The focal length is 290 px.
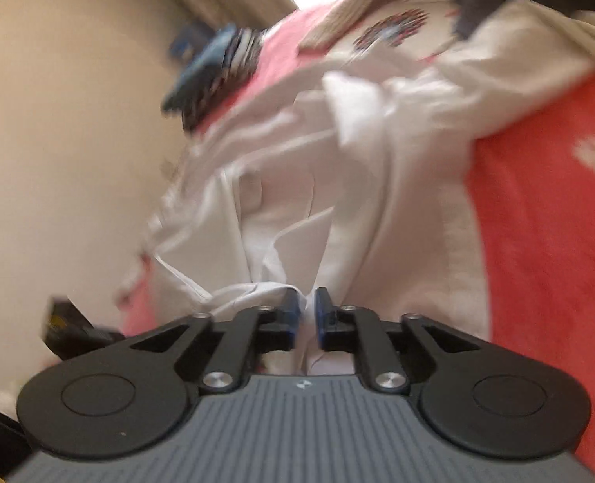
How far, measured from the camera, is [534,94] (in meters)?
0.128

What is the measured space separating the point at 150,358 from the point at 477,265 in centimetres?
15.3

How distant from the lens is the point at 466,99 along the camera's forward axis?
0.154 meters

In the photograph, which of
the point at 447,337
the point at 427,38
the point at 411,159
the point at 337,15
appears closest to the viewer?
the point at 447,337

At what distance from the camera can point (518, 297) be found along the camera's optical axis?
0.373ft

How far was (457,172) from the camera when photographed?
161 mm

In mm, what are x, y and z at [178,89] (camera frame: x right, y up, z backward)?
(-290, 366, -594)

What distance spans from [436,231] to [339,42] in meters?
0.380

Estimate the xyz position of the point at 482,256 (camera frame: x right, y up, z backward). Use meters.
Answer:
(0.101, -0.009, -0.137)

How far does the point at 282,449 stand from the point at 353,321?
5.7 centimetres

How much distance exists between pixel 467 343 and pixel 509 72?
0.192 metres

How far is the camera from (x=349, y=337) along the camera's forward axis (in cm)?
9.1

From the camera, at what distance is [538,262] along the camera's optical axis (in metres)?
0.112

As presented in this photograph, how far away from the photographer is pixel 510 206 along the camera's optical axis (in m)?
0.135

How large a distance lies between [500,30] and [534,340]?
0.704 ft

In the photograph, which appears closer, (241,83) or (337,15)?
(337,15)

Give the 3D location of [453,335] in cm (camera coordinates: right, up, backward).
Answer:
(4.6, -2.8, -7.4)

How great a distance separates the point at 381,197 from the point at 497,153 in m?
0.089

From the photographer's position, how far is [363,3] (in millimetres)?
338

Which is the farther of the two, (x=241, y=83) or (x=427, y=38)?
(x=241, y=83)

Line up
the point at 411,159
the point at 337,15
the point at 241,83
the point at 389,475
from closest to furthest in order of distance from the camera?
the point at 389,475
the point at 411,159
the point at 337,15
the point at 241,83

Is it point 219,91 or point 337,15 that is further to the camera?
point 219,91

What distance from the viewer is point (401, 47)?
27.6 cm
